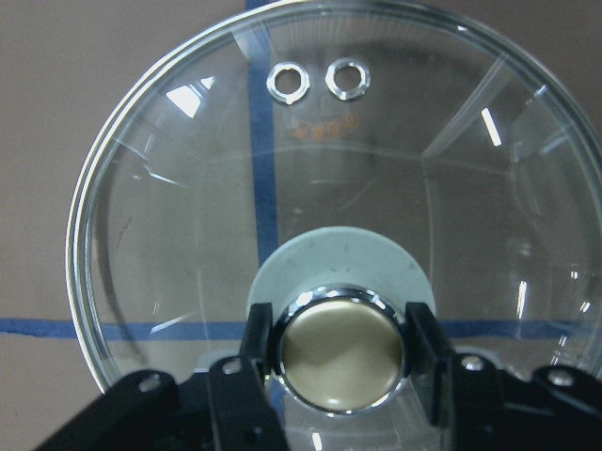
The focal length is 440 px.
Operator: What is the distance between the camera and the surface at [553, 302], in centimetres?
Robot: 20.4 cm
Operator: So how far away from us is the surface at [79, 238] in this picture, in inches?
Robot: 7.9 in
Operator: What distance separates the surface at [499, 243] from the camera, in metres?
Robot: 0.201 m
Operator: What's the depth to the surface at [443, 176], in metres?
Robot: 0.197 m
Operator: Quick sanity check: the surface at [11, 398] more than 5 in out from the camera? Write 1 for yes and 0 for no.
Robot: 1
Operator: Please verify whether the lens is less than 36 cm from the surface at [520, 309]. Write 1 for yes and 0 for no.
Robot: 1
